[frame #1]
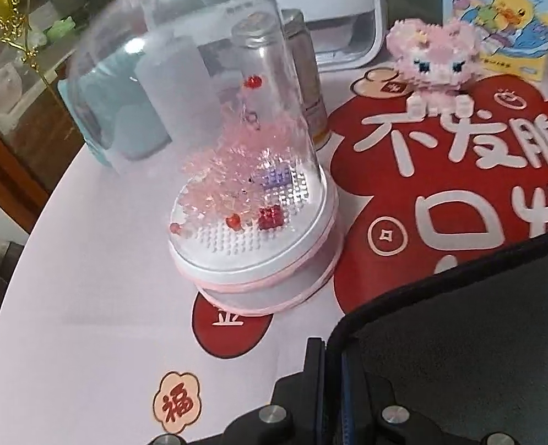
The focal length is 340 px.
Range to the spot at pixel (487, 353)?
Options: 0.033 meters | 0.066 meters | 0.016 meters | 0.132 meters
0.132 meters
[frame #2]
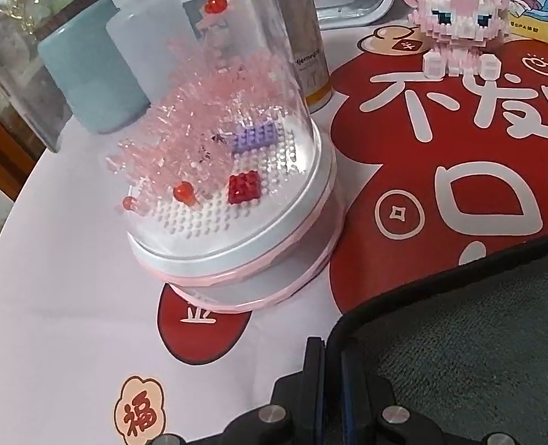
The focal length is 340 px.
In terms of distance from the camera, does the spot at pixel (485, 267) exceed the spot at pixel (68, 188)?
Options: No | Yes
No
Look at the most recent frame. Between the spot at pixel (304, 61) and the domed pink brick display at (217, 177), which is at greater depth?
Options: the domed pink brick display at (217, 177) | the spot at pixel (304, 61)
the spot at pixel (304, 61)
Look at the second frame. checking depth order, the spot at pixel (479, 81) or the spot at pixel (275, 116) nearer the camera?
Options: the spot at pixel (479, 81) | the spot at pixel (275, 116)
the spot at pixel (275, 116)
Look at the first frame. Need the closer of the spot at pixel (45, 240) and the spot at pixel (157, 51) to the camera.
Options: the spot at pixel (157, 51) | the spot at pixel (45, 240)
the spot at pixel (157, 51)
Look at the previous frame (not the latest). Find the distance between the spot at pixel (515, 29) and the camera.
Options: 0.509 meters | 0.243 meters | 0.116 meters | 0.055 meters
0.243 meters
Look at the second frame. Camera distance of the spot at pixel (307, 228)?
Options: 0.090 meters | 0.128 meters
0.128 meters
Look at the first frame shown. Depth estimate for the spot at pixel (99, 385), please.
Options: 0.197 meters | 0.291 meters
0.197 meters
